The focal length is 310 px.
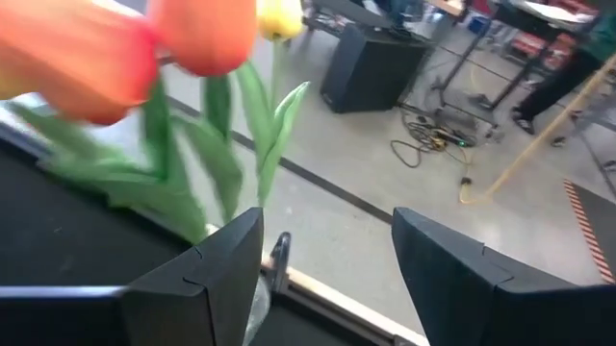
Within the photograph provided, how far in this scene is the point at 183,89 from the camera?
6.404ft

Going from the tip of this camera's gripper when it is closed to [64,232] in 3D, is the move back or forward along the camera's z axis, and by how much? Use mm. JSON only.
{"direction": "forward", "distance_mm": 226}

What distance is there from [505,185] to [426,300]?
277.6cm

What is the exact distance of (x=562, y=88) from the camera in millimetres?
2708

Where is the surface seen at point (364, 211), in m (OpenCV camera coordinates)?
(0.324, 0.234, 1.747)

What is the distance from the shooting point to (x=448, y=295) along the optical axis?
0.243 feet

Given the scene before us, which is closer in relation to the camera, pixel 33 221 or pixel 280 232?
pixel 33 221

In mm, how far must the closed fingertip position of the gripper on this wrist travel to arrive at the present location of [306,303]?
272

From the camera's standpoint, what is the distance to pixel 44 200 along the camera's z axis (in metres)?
0.353

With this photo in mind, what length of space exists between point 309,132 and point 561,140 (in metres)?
2.972

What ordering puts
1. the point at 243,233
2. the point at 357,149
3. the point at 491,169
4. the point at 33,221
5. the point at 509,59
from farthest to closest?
the point at 509,59, the point at 491,169, the point at 357,149, the point at 33,221, the point at 243,233

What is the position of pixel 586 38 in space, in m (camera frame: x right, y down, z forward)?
(2.027, -0.945, 2.242)

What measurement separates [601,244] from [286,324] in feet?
9.430

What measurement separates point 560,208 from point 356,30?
208.7cm

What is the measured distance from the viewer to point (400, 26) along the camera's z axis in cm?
226.3

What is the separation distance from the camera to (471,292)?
0.216ft

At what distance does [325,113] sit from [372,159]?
1.635 ft

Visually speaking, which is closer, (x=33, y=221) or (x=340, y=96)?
(x=33, y=221)

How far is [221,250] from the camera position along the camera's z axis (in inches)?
2.86

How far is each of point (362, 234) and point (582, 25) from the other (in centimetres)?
227.2

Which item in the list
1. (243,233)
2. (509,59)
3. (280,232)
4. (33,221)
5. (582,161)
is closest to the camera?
(243,233)

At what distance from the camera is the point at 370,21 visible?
215.6 cm

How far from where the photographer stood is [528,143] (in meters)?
3.070

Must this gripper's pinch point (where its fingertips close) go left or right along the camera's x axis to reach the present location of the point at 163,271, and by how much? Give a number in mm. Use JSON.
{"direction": "left", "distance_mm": 40}

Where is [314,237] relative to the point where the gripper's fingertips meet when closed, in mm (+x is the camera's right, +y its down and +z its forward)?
(30, 312, 1416)

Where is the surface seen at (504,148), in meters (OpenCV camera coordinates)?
(1.822, -0.196, 2.851)

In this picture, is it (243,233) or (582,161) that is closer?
(243,233)
